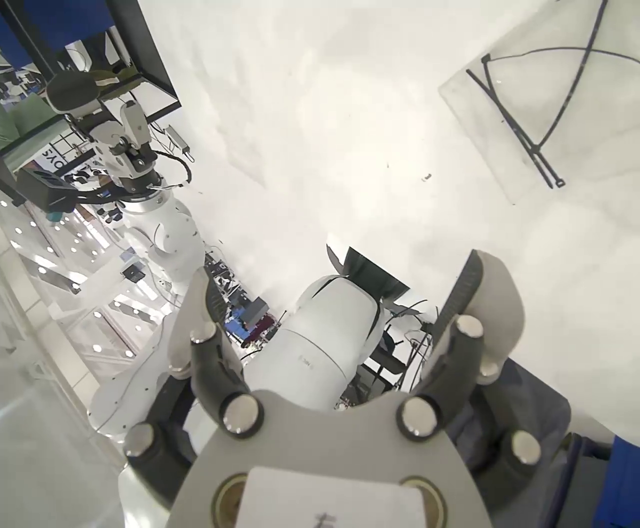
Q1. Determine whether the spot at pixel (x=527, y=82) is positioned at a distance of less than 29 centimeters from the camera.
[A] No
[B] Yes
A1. B

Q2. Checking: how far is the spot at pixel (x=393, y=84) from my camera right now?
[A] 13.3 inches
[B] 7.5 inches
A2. B

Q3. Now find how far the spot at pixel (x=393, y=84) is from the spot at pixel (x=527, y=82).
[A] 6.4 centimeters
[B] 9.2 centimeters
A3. B

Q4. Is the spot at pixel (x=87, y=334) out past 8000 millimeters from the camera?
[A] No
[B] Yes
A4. A

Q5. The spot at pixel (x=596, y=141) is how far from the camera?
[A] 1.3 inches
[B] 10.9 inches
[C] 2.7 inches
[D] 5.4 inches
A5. D

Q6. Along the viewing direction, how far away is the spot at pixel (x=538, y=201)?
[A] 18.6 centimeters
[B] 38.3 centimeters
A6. A

